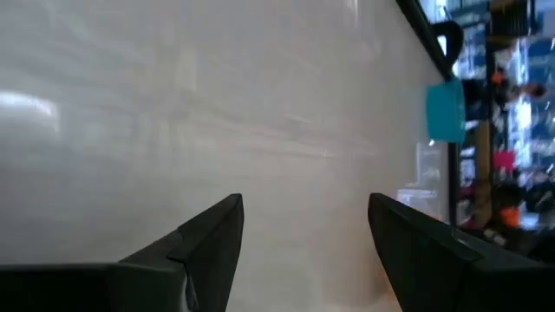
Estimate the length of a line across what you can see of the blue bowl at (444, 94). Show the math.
True span ≈ 6.9 cm
Edges: (426, 110), (464, 110)
Apparent span = 464 − 426 = 38 px
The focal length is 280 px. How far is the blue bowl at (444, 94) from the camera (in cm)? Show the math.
Distance = focal length × true span / apparent span = 280 × 6.9 / 38 = 50.8 cm
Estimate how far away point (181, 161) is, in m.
0.13
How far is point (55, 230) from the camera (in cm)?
9.3
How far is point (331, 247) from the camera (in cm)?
25.5
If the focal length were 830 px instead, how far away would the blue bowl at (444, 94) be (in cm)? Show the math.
Distance = focal length × true span / apparent span = 830 × 6.9 / 38 = 150.7 cm
